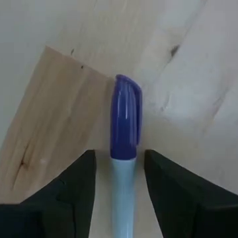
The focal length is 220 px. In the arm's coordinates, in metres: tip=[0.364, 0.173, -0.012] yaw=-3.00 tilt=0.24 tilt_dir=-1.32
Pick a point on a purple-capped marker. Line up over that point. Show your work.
Purple-capped marker: at (125, 113)
Where the gripper would land: (120, 156)
Error right in the picture ≈ 0.001 m
Error up in the picture ≈ 0.023 m
Picture right, in the arm's axes = (cos(yaw), sin(yaw)) = (cos(-3.00), sin(-3.00)) = (-0.990, -0.141)
Picture up, in the arm's axes = (-sin(yaw), cos(yaw)) = (0.141, -0.990)
Move = error right × picture right + error up × picture up = 0.001 × (-0.990, -0.141) + 0.023 × (0.141, -0.990) = (0.002, -0.023) m
Goal = tip + move = (0.364, 0.173) + (0.002, -0.023) = (0.366, 0.150) m
Length of the move = √(0.002² + (-0.023)²) = 0.023 m
Already lined up (within 0.02 m)? 0.023 ≥ 0.02, so no
